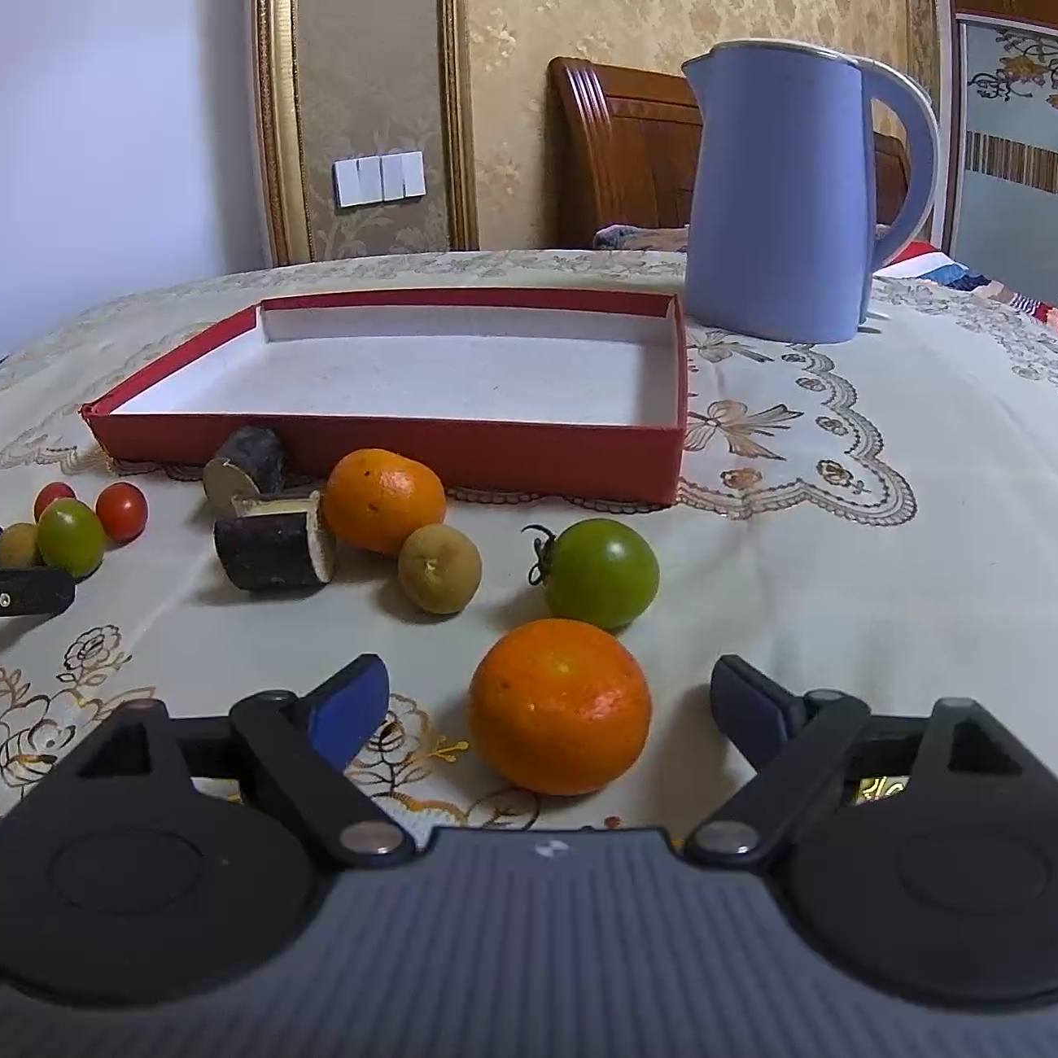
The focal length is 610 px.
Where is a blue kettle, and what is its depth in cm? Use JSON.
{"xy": [785, 251], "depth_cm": 38.0}
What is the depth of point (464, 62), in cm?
91.2
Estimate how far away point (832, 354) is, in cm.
38.3
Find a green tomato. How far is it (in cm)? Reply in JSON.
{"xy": [71, 538], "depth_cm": 19.7}
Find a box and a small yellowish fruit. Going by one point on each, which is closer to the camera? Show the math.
Box: at (509, 391), depth: about 32.4 cm
Small yellowish fruit: at (437, 560), depth: about 18.2 cm
Depths: 18.2 < 32.4
Closer: small yellowish fruit
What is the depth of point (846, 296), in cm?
39.8
